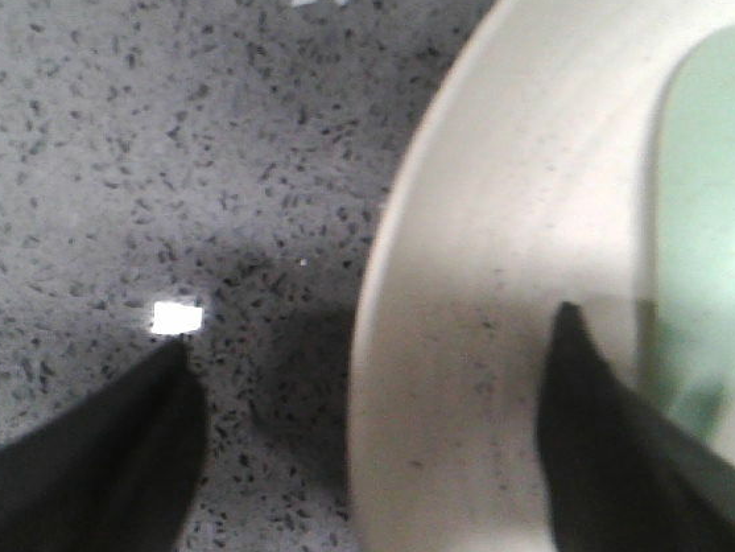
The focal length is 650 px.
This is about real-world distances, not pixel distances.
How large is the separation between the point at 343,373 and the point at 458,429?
0.027m

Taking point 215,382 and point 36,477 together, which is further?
point 215,382

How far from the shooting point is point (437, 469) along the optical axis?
137 millimetres

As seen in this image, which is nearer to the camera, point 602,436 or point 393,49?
point 602,436

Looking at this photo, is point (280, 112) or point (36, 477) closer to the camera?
point (36, 477)

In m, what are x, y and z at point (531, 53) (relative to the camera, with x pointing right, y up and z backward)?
(0.028, 0.039, -0.111)

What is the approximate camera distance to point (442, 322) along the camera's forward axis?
132 mm

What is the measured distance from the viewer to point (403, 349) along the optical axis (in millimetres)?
132

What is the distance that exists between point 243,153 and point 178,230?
2.1 centimetres

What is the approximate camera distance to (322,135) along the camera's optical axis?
13.4 cm

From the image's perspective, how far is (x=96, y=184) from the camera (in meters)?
0.135

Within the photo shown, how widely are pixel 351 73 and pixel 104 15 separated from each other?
5.1 cm

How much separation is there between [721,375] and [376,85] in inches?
3.66

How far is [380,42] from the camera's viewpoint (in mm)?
132

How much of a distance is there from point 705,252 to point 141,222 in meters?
0.114

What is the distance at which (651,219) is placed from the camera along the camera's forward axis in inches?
5.17

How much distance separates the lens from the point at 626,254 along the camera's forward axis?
0.435 feet

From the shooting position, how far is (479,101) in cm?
11.0

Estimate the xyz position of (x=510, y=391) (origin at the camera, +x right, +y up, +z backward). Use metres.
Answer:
(0.030, -0.024, -0.136)

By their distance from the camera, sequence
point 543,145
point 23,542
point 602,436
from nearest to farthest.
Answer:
point 23,542, point 602,436, point 543,145

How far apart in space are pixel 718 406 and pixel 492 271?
0.055m

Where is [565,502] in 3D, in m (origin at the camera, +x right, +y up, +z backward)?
(0.032, -0.036, -0.106)

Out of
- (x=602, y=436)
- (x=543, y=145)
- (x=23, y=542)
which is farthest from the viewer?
(x=543, y=145)
